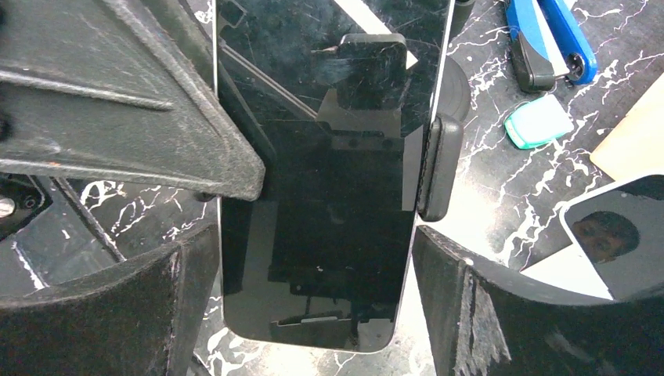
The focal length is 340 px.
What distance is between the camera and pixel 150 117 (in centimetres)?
9.6

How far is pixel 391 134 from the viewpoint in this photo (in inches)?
4.25

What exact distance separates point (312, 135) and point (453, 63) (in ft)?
1.012

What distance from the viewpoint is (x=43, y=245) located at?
13.41 inches

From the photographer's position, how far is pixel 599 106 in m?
0.358

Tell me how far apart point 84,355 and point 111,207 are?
13.10 inches

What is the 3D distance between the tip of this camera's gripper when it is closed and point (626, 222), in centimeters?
23.1

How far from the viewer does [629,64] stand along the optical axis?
369 millimetres

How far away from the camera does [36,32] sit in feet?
0.283

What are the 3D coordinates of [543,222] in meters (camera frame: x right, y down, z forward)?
(0.206, 0.031, 0.329)

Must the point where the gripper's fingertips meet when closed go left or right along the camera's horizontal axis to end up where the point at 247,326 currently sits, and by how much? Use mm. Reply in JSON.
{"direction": "left", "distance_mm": 26}

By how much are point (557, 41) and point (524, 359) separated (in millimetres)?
404

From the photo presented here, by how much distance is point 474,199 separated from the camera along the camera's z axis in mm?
337

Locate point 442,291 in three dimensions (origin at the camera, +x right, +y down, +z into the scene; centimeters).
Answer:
(3.6, 3.2, 10.9)

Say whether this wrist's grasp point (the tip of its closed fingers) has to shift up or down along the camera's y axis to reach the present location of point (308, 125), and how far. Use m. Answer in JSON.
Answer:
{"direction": "up", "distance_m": 0.039}

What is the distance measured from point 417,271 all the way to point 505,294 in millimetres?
68

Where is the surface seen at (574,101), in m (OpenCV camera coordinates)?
(0.259, -0.097, 0.360)

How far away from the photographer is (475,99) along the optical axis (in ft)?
1.195

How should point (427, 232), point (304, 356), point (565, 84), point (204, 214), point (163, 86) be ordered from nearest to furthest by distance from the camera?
point (163, 86)
point (427, 232)
point (304, 356)
point (204, 214)
point (565, 84)

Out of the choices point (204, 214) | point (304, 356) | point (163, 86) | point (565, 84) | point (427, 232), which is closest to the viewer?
point (163, 86)

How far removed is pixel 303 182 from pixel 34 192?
14.96 inches

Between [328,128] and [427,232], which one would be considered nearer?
[328,128]

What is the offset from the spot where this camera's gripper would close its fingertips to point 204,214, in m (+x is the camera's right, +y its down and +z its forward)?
(-0.121, 0.005, 0.193)

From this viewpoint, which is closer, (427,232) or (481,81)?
(427,232)

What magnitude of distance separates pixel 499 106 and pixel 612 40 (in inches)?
6.26

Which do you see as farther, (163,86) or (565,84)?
(565,84)

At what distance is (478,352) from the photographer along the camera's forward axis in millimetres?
84
